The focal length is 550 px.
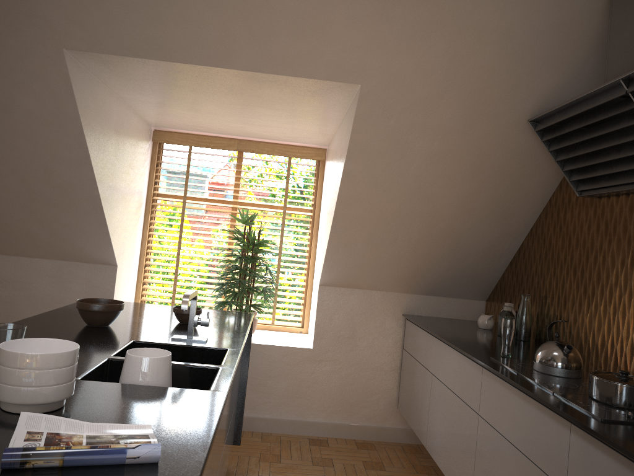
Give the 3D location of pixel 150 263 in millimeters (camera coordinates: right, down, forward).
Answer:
(-1359, 401, 4485)

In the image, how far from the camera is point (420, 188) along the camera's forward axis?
3255 mm

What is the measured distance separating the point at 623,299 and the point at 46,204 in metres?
3.29

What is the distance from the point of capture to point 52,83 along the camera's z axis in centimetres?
279

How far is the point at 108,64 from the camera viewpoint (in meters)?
2.83

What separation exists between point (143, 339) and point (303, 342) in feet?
6.83

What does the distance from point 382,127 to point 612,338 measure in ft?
4.94

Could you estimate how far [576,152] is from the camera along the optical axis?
8.68 ft

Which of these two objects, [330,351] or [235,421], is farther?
[330,351]

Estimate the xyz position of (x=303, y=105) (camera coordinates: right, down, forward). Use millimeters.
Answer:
(-83, -651, 3263)

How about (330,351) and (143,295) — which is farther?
(143,295)

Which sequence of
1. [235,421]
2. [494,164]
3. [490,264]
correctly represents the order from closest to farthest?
[494,164], [235,421], [490,264]

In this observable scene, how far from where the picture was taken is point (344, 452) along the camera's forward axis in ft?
12.1

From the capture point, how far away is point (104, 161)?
11.2ft

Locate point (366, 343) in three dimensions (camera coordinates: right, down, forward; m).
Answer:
(0.37, 0.94, 4.03)

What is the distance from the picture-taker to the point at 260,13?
2473 millimetres

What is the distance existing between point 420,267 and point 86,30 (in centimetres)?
251

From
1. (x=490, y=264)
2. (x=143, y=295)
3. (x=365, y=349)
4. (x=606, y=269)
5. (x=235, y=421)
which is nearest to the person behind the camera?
(x=606, y=269)

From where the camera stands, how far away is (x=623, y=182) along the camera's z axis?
2.46m

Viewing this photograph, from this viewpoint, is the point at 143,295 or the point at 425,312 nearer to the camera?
the point at 425,312

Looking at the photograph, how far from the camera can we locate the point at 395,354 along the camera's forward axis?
4039 mm

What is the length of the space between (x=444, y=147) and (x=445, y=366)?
1.21 meters

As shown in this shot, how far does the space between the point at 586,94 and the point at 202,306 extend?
337 centimetres
